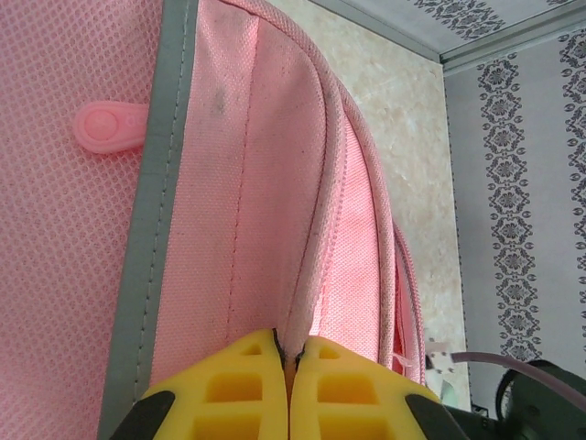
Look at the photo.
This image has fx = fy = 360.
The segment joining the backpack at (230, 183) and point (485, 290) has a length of 772 millimeters.
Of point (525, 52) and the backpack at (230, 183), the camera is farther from point (525, 52).
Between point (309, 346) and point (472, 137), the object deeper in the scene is point (472, 137).
